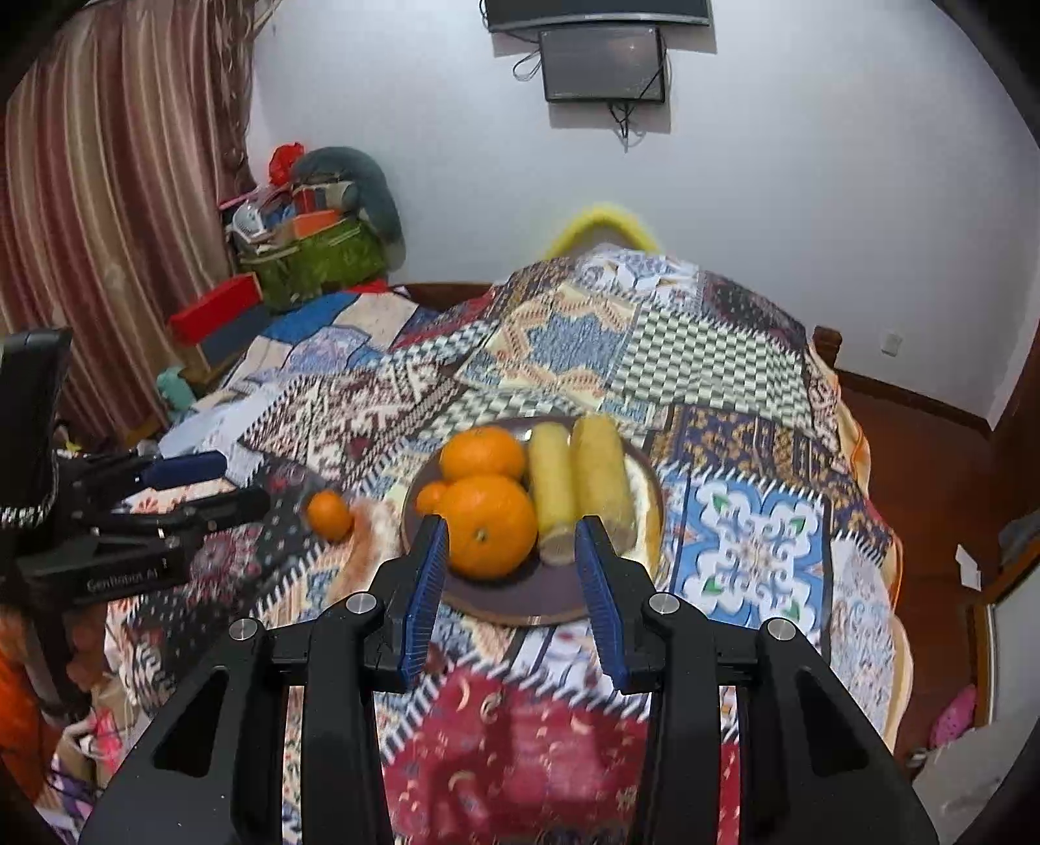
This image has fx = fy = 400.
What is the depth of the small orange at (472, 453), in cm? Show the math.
Physical size ≈ 6.3 cm
Opposite edges: (440, 454), (524, 453)
Size in the image = √((524 − 440)² + (454 − 453)²) = 84 px
Depth = focal length × physical size / size in the image = 400 × 6.3 / 84 = 30.0 cm
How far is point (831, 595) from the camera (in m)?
0.210
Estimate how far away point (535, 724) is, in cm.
17.7
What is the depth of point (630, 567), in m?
0.094
